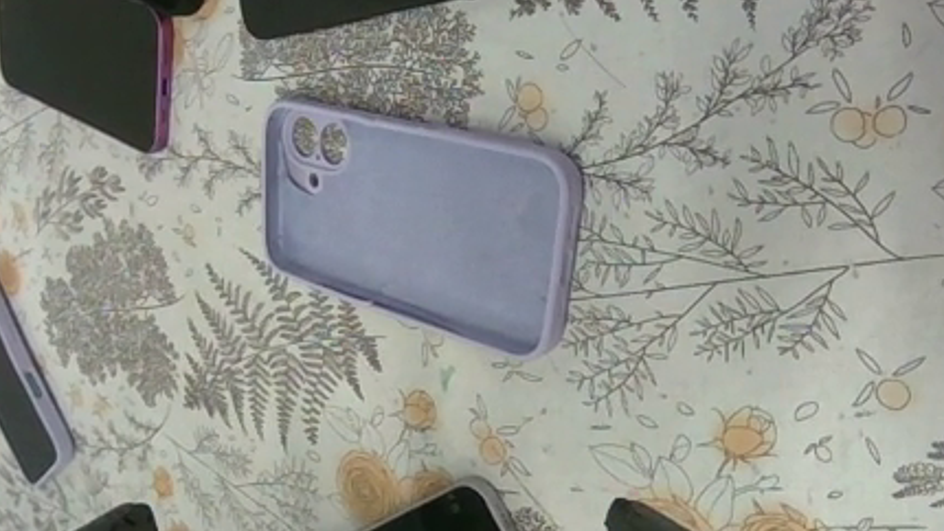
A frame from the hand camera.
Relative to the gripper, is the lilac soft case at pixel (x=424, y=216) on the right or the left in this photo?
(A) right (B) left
A
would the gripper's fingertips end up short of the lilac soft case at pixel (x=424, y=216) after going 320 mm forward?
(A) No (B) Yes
A
